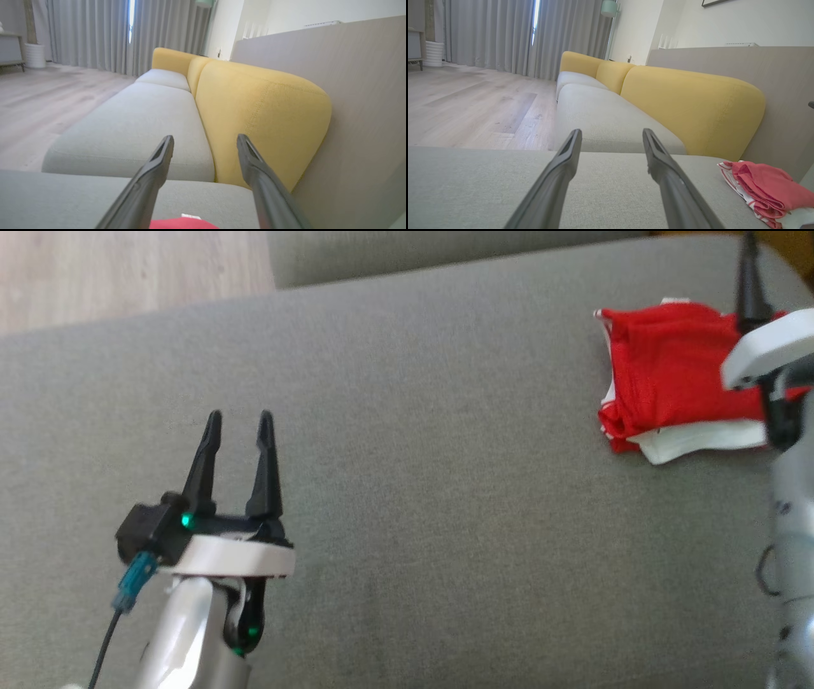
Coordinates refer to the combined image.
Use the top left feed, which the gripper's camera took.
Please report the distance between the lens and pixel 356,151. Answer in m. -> Somewhere near 0.448 metres.
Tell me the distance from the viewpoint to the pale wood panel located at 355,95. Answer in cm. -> Its depth is about 46.8 centimetres.
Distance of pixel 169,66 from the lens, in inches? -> Its depth is about 99.7 inches.
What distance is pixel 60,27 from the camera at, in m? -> 2.741 metres from the camera.
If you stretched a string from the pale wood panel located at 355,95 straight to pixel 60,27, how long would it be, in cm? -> Close to 424.4 centimetres.
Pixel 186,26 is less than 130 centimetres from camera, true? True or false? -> false
